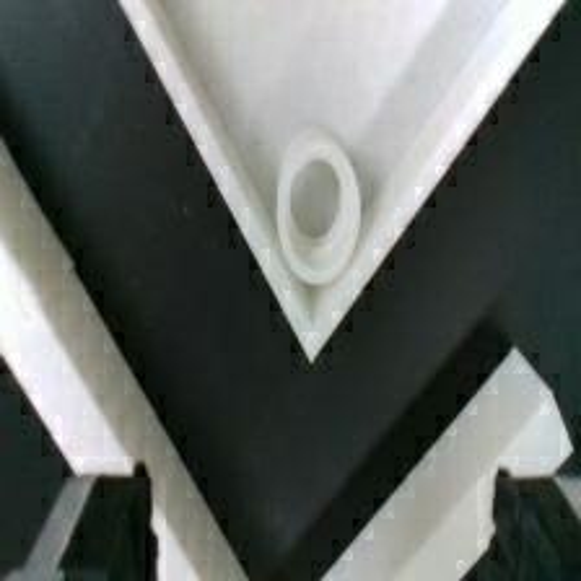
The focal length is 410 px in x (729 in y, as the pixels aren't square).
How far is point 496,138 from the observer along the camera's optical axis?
0.184 meters

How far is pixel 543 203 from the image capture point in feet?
0.622

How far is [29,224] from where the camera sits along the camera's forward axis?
0.568ft

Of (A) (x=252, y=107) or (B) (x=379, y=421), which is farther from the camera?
(B) (x=379, y=421)

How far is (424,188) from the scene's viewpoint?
0.510 ft

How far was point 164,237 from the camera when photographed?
186 mm

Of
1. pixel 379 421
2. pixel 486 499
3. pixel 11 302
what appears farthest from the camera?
pixel 379 421

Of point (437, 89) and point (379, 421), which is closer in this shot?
point (437, 89)

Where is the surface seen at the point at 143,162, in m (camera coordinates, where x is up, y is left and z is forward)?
(0.031, 0.066, 0.180)

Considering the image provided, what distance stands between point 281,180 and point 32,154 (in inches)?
4.36

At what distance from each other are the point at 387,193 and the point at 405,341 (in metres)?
0.047

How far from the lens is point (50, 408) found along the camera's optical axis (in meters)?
0.169

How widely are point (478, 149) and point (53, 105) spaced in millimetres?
185

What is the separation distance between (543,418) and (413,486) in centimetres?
6.0

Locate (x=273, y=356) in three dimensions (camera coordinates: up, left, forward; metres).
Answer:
(-0.019, 0.010, 0.198)

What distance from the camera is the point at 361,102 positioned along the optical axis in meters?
0.175

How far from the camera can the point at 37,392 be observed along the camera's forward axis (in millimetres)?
168

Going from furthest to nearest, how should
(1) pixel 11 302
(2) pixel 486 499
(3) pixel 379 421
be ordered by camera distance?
(3) pixel 379 421 → (2) pixel 486 499 → (1) pixel 11 302

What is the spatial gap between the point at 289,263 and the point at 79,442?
0.323 feet

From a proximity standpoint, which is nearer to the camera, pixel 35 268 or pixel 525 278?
pixel 35 268

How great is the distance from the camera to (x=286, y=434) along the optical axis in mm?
205

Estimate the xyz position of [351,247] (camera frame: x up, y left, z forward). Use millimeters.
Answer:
(8, -22, 159)

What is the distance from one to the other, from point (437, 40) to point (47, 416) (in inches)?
7.23
